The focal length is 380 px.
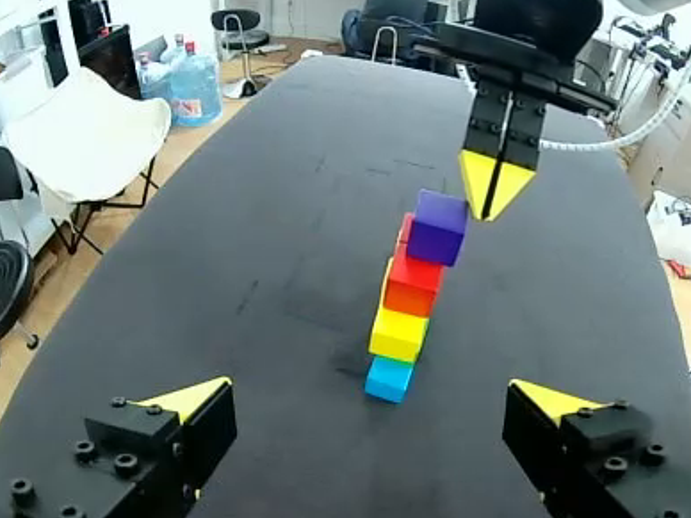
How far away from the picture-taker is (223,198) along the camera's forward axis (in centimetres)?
43.0

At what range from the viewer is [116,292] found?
0.333 m

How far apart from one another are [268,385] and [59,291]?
141.5 centimetres

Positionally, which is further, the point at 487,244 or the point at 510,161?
the point at 487,244

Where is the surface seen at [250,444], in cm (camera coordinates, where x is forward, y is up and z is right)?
(25.4, -14.1, -7.4)

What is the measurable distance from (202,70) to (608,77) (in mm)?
2812

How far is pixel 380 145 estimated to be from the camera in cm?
51.9

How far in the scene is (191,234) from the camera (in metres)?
0.390

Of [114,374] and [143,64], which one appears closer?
[114,374]

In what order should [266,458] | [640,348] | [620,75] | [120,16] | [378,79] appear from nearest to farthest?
[266,458] → [640,348] → [378,79] → [120,16] → [620,75]

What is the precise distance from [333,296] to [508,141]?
0.698 ft

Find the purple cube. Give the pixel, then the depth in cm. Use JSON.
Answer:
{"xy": [438, 228], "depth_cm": 20.1}

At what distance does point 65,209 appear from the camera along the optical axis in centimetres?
96.0

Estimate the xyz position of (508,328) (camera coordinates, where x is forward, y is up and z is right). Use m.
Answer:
(0.330, -0.067, 0.154)

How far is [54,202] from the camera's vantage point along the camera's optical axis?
93.4 centimetres

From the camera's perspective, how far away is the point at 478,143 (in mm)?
196

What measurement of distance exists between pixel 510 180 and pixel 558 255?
0.261 m

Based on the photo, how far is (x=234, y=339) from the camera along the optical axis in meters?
0.313
